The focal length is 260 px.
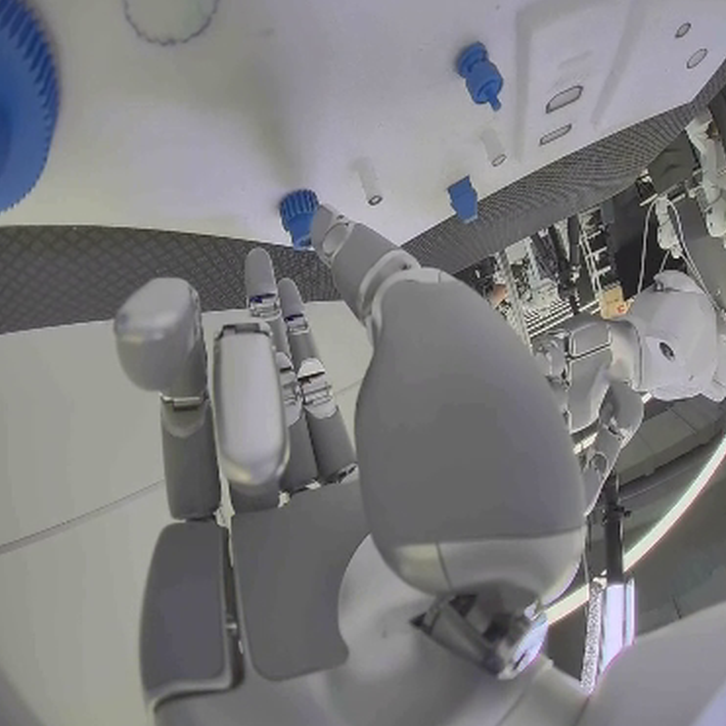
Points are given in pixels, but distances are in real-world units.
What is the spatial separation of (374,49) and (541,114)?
0.110m

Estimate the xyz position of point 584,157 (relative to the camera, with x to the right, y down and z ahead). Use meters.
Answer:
(0.237, -0.167, 0.185)

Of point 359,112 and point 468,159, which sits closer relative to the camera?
point 359,112

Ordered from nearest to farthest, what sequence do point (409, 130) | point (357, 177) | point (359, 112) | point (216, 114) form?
point (216, 114), point (359, 112), point (409, 130), point (357, 177)

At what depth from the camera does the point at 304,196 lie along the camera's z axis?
126 millimetres

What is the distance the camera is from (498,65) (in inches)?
2.99

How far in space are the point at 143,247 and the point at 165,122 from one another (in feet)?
0.275

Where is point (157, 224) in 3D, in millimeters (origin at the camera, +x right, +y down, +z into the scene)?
(-101, -51, 99)

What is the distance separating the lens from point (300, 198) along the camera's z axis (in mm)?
125

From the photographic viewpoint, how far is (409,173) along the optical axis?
14.6cm

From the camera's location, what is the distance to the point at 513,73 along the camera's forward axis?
3.13 inches

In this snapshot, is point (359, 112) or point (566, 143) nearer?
point (359, 112)

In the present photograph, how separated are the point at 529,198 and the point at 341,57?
1.029 feet

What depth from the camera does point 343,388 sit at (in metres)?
1.466

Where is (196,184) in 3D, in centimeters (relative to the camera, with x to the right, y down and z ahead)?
(-7.2, -5.9, 8.9)

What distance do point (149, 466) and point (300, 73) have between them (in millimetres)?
1120

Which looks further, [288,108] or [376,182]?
[376,182]

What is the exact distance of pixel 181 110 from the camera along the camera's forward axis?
5.6cm

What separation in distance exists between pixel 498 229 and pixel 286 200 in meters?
0.376

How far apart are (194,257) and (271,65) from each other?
0.128 m

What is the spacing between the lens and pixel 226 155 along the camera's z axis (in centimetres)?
8.3

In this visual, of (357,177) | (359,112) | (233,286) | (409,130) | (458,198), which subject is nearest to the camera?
(359,112)

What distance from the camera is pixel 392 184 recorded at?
15.4cm
